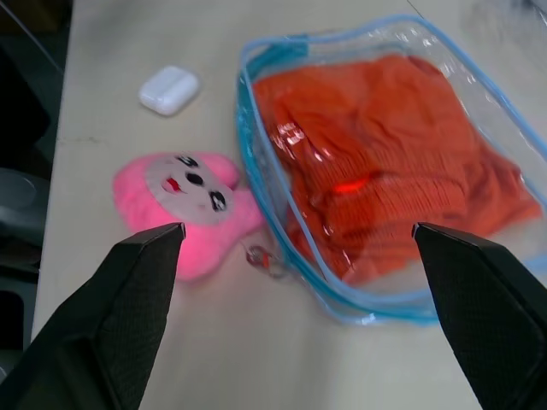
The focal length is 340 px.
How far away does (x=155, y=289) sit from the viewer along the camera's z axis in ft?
0.26

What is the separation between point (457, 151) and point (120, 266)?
0.831ft

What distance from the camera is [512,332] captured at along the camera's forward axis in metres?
0.06

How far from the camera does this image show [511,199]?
0.756 ft

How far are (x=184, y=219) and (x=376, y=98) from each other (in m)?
0.19

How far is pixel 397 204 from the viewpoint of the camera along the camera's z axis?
21.2cm

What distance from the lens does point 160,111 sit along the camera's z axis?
12.44 inches

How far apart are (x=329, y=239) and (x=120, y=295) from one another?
0.17 m

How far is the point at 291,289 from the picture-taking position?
8.86 inches

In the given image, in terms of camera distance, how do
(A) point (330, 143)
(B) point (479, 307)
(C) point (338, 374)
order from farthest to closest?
(A) point (330, 143), (C) point (338, 374), (B) point (479, 307)

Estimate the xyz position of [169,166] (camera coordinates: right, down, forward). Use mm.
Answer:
(-62, -23, 213)

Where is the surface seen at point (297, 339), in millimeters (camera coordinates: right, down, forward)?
(18, 85, 208)

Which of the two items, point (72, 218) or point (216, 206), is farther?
point (72, 218)

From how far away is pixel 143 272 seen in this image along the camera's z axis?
7.2cm

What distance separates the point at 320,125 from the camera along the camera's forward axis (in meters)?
0.27

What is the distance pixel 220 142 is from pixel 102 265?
0.24 m

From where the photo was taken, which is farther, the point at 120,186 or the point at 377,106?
the point at 377,106

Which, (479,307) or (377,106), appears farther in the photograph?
(377,106)

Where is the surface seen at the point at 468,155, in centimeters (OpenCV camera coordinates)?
(14.8, -3.5, 24.8)

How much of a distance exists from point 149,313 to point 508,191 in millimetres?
252

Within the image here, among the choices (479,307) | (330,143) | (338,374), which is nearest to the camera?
(479,307)

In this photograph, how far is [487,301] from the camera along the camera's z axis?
0.07m

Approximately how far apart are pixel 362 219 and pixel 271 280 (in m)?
0.07
